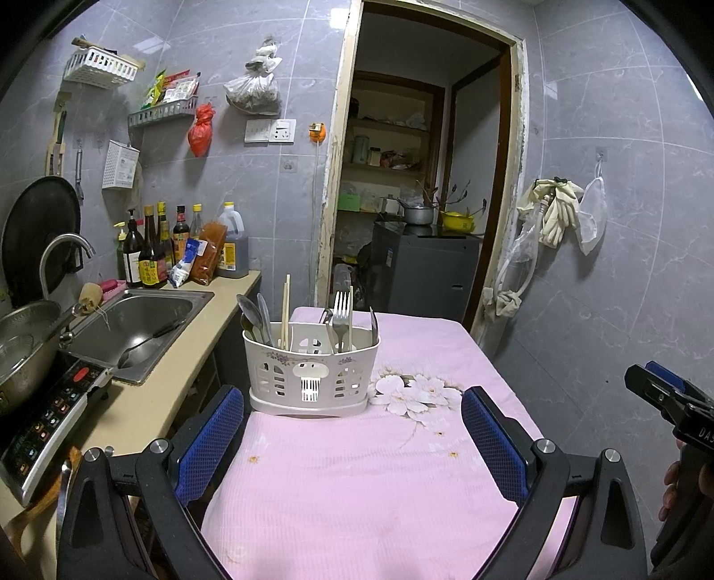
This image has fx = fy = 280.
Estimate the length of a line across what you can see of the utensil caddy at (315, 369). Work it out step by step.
True size ~ 17.4 cm
Edge pixels: (248, 369), (371, 370)
Size in pixels = sqrt((371 - 248)**2 + (370 - 369)**2) = 123 px
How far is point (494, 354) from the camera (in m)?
1.203
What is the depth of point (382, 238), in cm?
158.4
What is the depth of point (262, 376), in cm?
36.1
